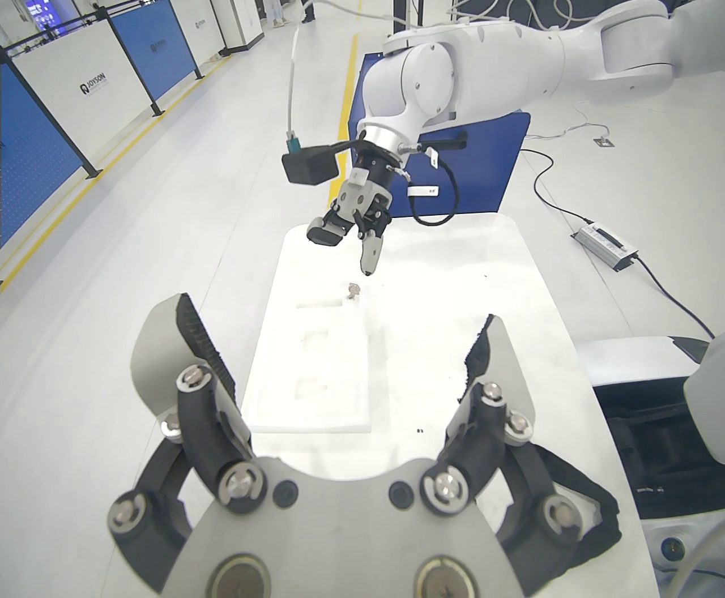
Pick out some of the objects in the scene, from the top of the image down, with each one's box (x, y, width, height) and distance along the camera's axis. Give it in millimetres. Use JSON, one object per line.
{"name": "blue partition panel", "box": [112, 0, 83, 100], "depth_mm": 3088}
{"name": "white partition panel", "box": [172, 0, 52, 65], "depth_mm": 3990}
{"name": "white partition panel", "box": [14, 21, 136, 136], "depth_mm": 2375}
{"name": "blue partition panel", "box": [348, 54, 182, 163], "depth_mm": 663}
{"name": "silver power adapter", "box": [572, 222, 65, 49], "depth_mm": 1217}
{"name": "white foam tray", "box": [242, 282, 128, 151], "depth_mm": 491}

